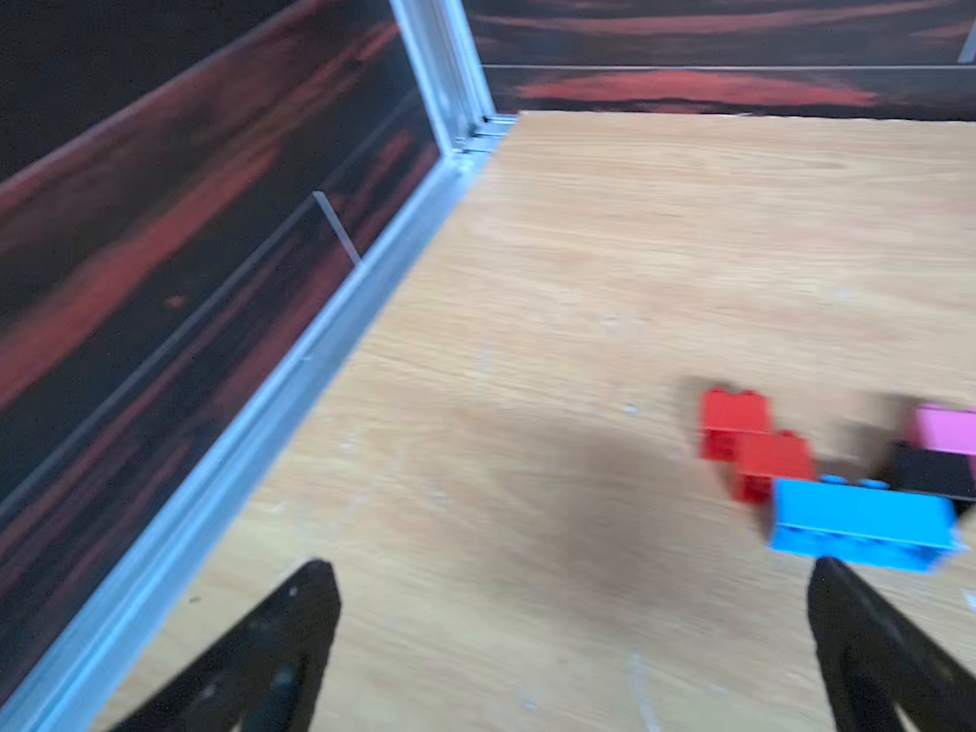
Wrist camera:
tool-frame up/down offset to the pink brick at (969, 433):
down: 5.1 cm
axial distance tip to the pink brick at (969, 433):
10.0 cm
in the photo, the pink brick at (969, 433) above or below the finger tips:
above
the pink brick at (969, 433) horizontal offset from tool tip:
right: 17.5 cm
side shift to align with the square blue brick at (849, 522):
right: 11.5 cm
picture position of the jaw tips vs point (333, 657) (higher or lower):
higher
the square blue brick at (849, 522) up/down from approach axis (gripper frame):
down: 7.1 cm
